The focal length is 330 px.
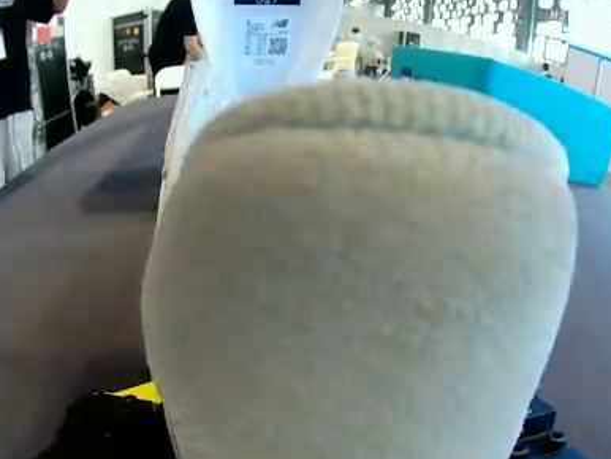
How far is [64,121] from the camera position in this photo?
2300 mm

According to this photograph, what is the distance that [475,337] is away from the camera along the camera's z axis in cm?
4.2

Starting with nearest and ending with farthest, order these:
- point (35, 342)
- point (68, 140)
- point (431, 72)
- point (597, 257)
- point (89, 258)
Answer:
point (35, 342) → point (89, 258) → point (597, 257) → point (431, 72) → point (68, 140)

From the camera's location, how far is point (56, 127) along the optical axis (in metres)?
2.18

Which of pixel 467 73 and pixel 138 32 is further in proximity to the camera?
pixel 138 32

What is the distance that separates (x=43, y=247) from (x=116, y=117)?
0.53 m

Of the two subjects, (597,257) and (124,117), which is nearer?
(597,257)

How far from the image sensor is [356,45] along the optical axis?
101.95 inches

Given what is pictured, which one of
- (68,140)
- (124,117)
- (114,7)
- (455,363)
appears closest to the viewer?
(455,363)

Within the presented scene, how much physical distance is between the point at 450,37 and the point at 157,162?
6790 mm

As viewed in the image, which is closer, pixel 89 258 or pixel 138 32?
pixel 89 258

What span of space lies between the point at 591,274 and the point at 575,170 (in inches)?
10.90

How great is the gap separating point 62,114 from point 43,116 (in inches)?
14.09

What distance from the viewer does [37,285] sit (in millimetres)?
173

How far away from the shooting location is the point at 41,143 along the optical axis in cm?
186.7

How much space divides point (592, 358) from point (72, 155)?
62.8cm

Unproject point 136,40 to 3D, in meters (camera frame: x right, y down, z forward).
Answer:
(-2.396, -2.748, 3.770)

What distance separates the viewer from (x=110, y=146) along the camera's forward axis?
1.420ft

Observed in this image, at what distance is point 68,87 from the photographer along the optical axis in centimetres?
231.1

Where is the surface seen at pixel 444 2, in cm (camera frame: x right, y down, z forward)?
(266.9, -457.6, 507.2)

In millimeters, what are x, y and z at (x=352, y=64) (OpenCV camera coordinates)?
(395, -1449, 2639)

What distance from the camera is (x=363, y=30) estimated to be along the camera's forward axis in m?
5.41

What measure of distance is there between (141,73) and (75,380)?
15.955 feet
